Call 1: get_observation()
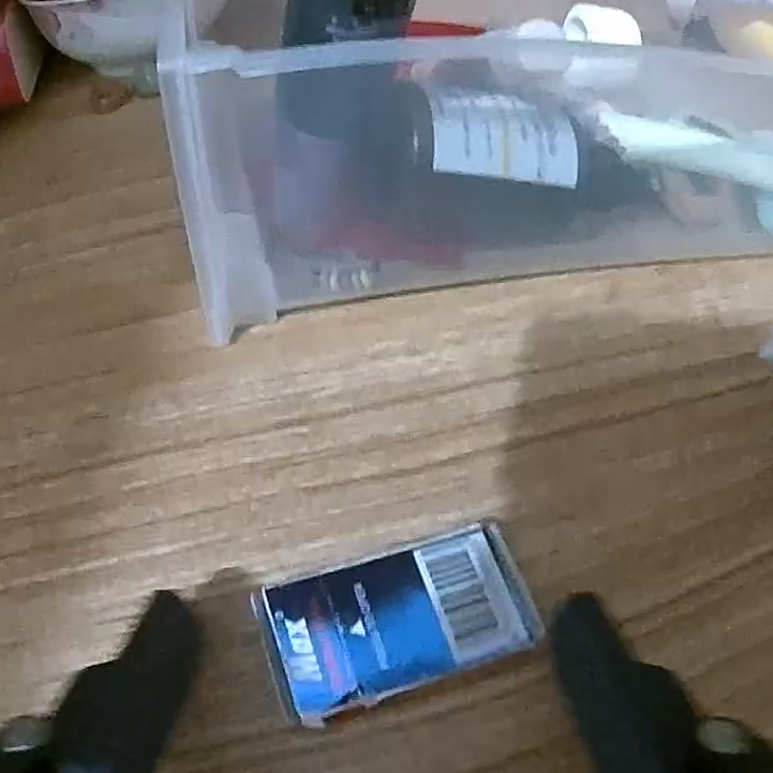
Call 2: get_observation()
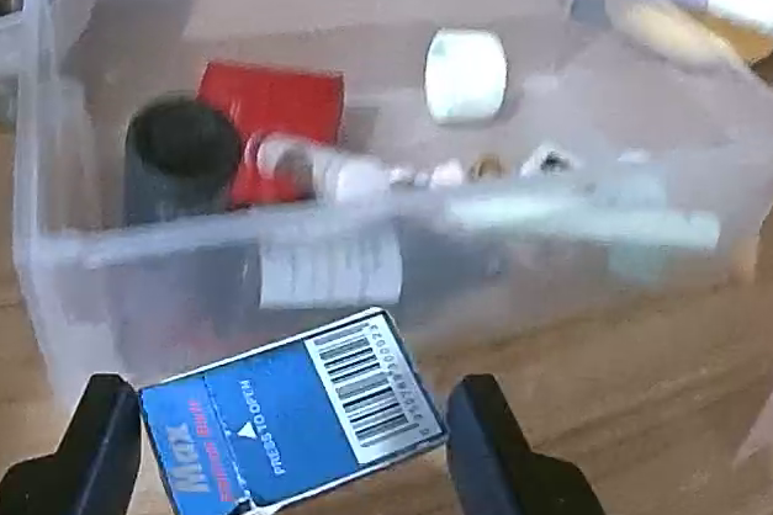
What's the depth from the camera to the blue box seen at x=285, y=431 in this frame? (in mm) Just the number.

121

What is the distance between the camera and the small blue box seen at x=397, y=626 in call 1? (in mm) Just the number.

120

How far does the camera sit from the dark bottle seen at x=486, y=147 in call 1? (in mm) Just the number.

141

